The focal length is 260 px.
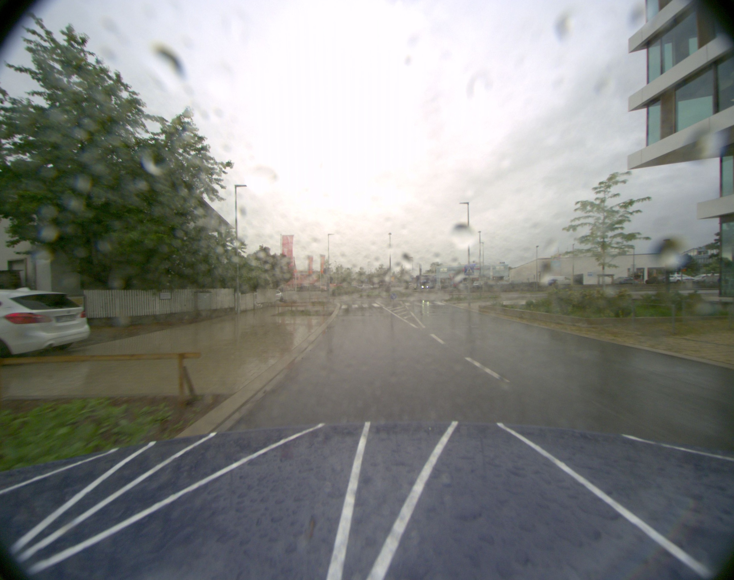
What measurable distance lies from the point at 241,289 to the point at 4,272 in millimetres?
11021

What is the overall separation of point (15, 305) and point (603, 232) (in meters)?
19.0

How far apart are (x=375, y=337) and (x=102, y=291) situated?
41.0 ft

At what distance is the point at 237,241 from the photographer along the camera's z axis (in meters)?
16.3

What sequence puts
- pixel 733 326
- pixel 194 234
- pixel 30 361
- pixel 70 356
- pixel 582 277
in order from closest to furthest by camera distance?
1. pixel 30 361
2. pixel 70 356
3. pixel 733 326
4. pixel 194 234
5. pixel 582 277

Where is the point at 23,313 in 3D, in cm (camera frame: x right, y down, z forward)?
(-700, 41, 524)

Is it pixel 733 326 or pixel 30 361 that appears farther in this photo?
pixel 733 326

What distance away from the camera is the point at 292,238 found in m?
30.6

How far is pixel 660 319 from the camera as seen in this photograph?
29.9ft

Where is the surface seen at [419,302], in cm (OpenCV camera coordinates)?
(534, 102, 2683)

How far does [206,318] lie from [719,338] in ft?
62.9

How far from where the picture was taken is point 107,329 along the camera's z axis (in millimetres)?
10679

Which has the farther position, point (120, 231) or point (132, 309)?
point (132, 309)

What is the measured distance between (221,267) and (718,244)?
129 feet

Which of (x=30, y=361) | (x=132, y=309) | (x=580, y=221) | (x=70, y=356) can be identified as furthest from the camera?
(x=580, y=221)

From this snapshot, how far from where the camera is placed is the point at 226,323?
1541 centimetres

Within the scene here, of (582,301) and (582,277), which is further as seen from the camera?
(582,277)

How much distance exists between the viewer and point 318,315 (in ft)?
53.3

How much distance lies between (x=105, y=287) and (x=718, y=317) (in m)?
24.5

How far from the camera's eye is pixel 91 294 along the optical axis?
10.9 m

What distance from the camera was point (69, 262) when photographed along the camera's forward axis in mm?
10884

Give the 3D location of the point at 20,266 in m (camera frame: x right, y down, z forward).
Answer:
(-17.27, -1.28, 12.80)

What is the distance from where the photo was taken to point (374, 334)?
9527 mm
